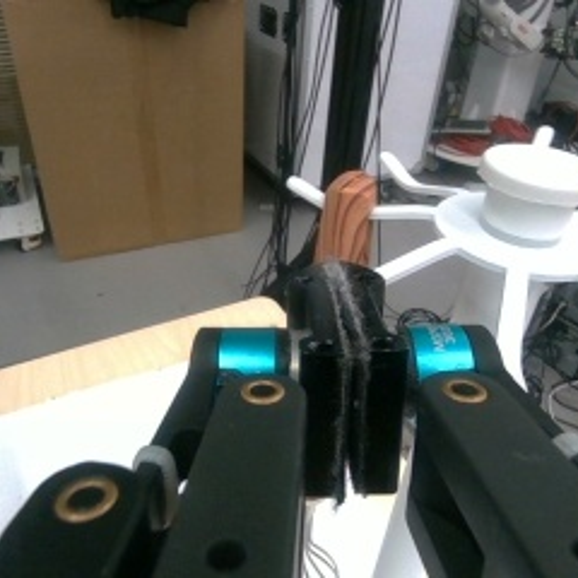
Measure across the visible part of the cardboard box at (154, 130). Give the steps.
Real size ≈ 70.9 cm
Edges: (30, 130), (242, 130)
Size in pixels = 242 - 30 = 212 px
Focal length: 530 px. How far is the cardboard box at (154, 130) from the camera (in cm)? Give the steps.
Distance = focal length · real size / size in pixels = 530 · 70.9 / 212 = 177.2 cm
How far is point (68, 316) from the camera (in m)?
1.68
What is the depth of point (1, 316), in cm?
166.2
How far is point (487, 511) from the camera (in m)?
0.05
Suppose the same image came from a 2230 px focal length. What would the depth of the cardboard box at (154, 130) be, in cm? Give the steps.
Distance = focal length · real size / size in pixels = 2230 · 70.9 / 212 = 745.8 cm
